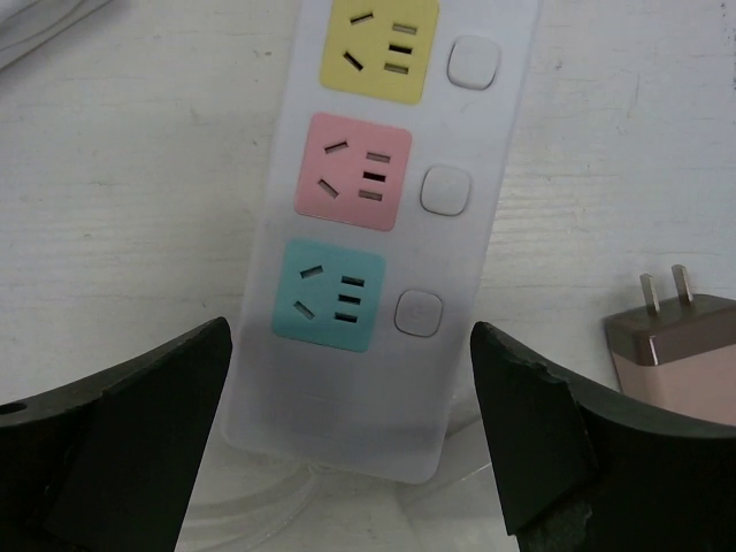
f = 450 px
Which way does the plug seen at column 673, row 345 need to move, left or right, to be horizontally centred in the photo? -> left
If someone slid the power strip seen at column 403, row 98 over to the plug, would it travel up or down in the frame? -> down
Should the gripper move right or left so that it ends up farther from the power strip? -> left
